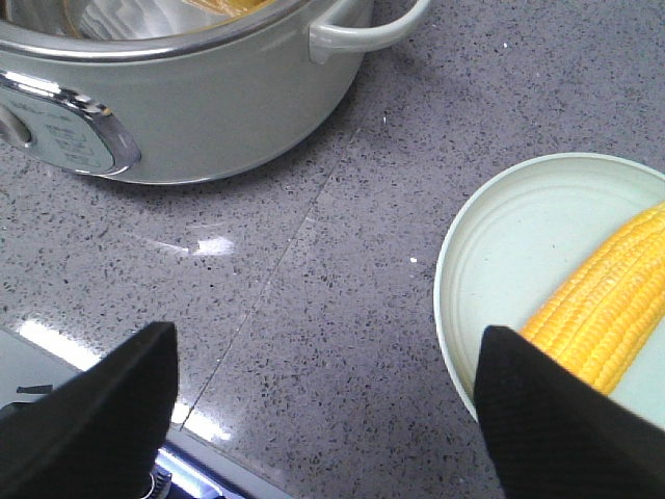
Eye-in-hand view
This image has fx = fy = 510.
Give me the depth of the pale green plate at x=498, y=261. Measure in inches. Number only.
12.5
Could you estimate how far the spot at pixel x=507, y=305 is from the camera? Measure in inches. Number only.
12.2
Straight-line distance, the pale green plate at x=498, y=261 to the spot at pixel x=302, y=284? Measure in inches. Number only.
4.7
In this picture, how far from the camera is the spot at pixel x=301, y=125? Measure in inches. Number only.
11.4
Calculate the distance from the spot at pixel x=301, y=125 to the spot at pixel x=633, y=197. Measure in inches. Number only.
8.4
Estimate the distance from the camera to the spot at pixel x=349, y=264. Measure in inches. Number only.
12.5
Say the depth of the spot at pixel x=282, y=321. Measure in inches. Number only.
12.0
Depth estimate for the spot at pixel x=302, y=284, please. Measure in inches. Number only.
12.3
